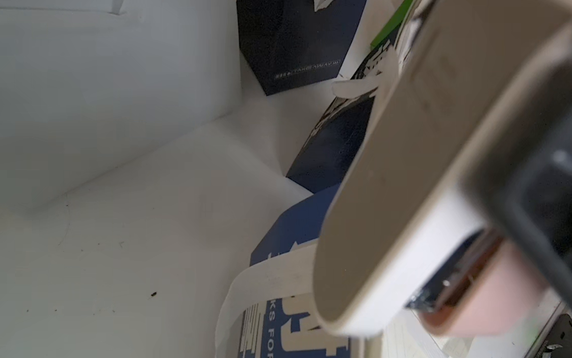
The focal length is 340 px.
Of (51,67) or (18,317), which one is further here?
(18,317)

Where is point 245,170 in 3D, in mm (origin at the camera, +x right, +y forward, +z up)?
(-42, 412, 7)

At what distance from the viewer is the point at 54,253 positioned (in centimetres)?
33.1

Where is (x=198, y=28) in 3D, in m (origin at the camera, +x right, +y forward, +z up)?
(-0.072, 0.339, 0.122)

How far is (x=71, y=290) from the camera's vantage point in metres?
0.323

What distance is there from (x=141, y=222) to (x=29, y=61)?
0.144 m

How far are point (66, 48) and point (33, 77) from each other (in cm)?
2.7

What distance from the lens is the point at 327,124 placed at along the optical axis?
0.329 meters

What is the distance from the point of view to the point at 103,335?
12.39 inches

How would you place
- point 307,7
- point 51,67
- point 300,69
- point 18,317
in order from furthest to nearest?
point 300,69 > point 307,7 > point 18,317 > point 51,67

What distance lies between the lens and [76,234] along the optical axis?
13.43 inches

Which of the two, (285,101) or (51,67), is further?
(285,101)

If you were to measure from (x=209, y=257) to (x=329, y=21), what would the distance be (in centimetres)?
27.8

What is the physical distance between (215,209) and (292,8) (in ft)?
0.683

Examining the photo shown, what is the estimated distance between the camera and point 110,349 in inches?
12.29

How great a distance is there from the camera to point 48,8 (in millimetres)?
265

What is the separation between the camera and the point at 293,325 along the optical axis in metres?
0.163

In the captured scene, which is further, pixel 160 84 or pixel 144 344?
pixel 160 84

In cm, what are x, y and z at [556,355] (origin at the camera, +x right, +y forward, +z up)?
(40.0, 41.7, -24.4)

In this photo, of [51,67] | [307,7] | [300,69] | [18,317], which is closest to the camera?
[51,67]

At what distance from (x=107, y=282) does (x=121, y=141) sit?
11.9 cm

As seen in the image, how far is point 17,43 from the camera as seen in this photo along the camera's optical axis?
262 millimetres

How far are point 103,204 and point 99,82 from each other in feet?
0.349
